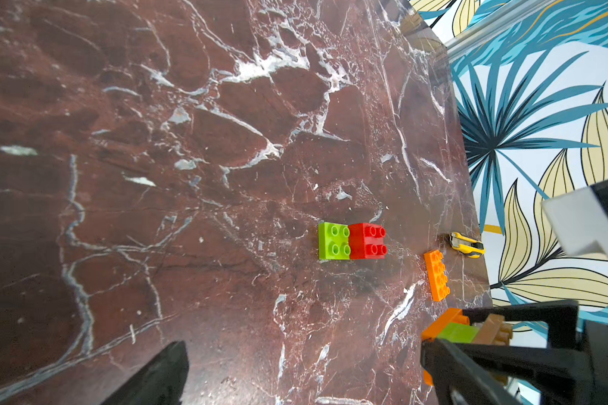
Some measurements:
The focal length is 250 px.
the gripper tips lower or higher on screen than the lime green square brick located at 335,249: lower
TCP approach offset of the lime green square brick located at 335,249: 12.9 centimetres
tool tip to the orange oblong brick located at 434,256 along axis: 23.2 centimetres
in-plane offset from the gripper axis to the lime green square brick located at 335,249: 2.5 centimetres right, 4.8 centimetres down
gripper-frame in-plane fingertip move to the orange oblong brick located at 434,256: 18.4 centimetres right, 13.4 centimetres down
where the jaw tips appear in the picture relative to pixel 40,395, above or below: above
